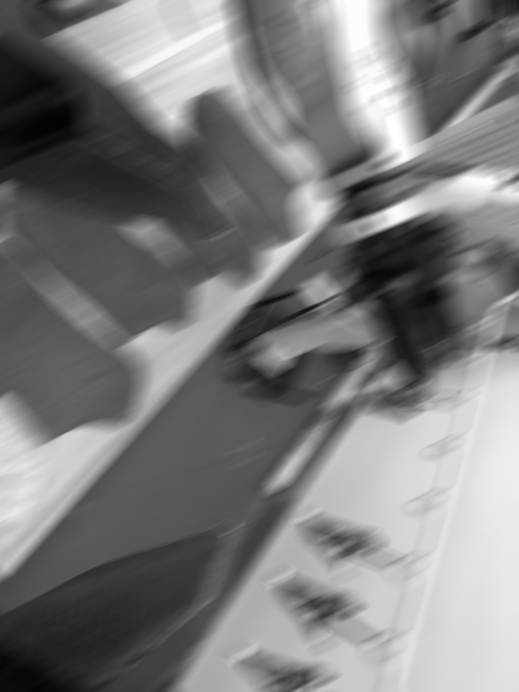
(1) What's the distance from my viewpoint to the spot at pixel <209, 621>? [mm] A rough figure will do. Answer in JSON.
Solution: {"result_mm": 79}
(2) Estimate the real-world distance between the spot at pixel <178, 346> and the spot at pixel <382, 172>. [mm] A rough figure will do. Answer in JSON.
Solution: {"result_mm": 257}
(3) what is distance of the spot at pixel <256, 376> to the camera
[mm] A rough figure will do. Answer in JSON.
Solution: {"result_mm": 1144}
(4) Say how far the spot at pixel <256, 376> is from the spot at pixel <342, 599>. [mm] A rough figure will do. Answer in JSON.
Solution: {"result_mm": 946}
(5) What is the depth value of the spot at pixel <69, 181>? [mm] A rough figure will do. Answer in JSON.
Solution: {"result_mm": 70}
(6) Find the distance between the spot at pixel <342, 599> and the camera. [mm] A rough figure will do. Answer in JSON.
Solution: {"result_mm": 200}
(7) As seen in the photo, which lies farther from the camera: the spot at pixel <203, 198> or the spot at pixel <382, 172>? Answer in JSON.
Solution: {"result": "spot at pixel <382, 172>"}
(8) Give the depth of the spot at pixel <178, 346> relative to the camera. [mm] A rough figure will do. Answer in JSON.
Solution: {"result_mm": 417}
